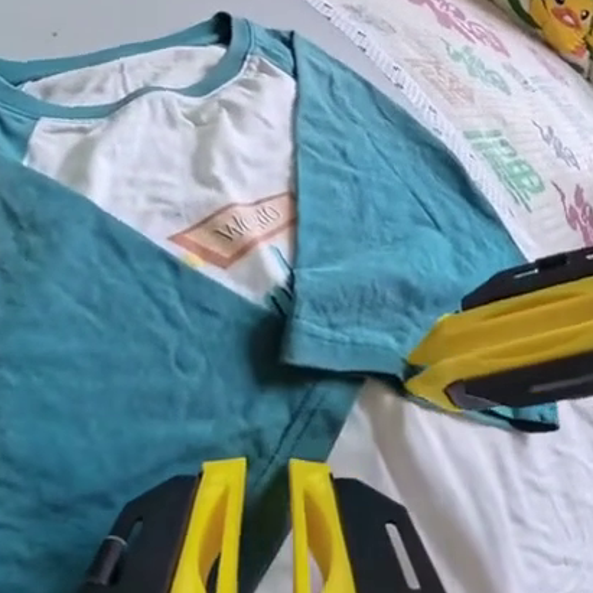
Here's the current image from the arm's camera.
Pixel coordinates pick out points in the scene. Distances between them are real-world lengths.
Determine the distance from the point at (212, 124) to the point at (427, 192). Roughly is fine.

roughly 16 centimetres

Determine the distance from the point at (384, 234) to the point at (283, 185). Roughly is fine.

roughly 7 centimetres

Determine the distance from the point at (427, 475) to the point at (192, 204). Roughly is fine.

roughly 20 centimetres

